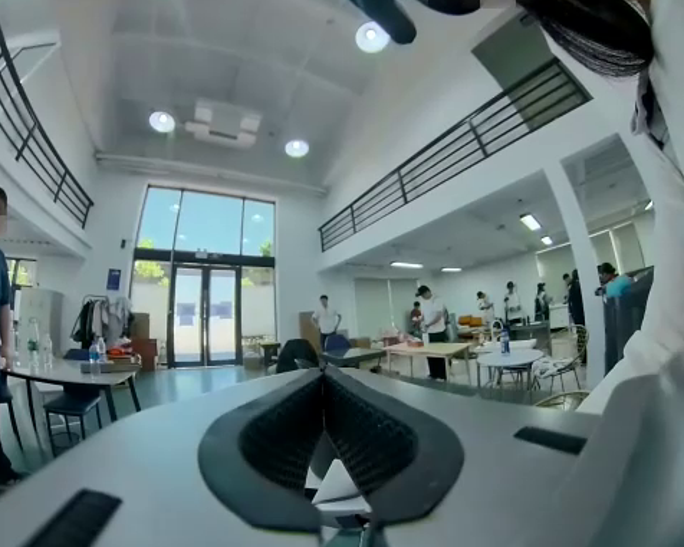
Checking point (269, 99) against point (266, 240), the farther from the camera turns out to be point (266, 240).
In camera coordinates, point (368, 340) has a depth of 16.6 feet.
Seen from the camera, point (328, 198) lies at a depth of 17.0 feet.
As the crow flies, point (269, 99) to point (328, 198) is 8.6 feet.
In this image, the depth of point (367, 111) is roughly 13.1 feet.
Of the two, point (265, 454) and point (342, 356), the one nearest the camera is point (265, 454).
